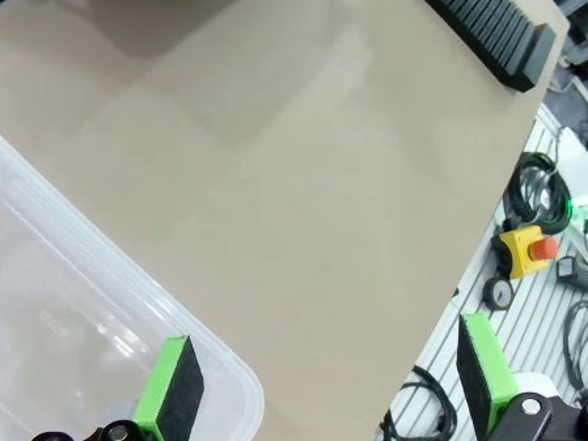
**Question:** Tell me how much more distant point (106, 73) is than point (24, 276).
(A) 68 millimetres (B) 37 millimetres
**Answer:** A

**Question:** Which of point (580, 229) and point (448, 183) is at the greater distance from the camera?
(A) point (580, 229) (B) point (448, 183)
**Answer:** A

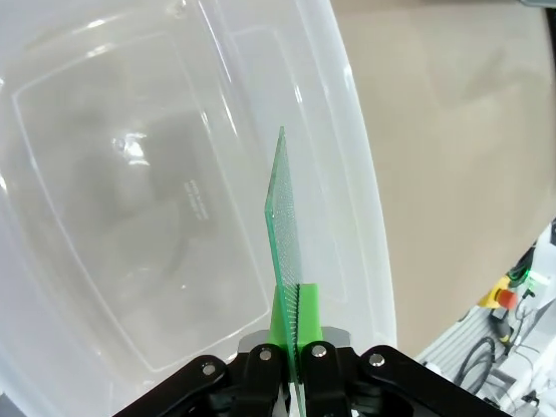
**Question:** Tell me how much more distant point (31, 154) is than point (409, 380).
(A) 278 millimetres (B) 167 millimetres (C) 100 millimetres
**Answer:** C

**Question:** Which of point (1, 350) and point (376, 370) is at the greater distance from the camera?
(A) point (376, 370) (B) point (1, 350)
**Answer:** B

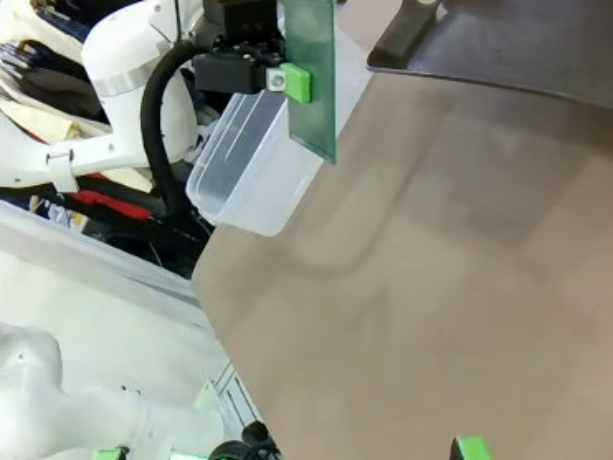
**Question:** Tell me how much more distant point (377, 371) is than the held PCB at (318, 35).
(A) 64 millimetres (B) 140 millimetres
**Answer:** B

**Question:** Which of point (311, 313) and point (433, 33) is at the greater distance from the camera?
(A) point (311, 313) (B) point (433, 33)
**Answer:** A

